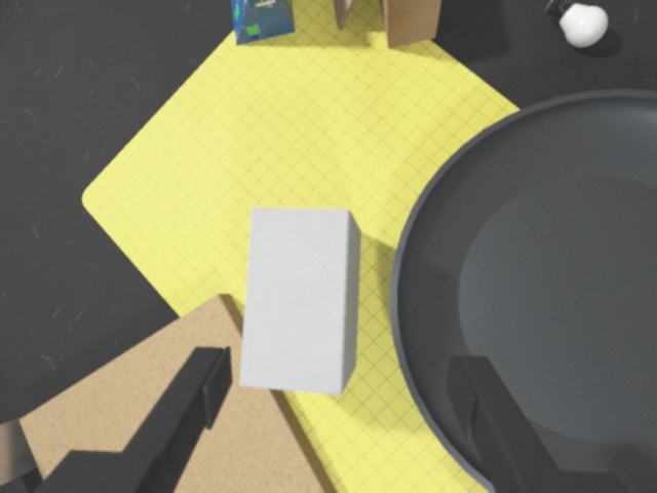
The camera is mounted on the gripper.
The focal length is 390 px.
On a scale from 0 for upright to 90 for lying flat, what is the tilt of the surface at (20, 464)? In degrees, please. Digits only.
0

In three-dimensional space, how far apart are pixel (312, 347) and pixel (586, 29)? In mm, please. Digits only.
273

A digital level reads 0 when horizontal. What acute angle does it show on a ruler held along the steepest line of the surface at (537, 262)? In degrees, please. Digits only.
0

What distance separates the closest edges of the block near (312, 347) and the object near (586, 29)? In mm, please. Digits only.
195

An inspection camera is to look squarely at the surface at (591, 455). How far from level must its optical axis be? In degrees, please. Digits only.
67

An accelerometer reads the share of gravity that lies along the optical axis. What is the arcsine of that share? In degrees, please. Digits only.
79

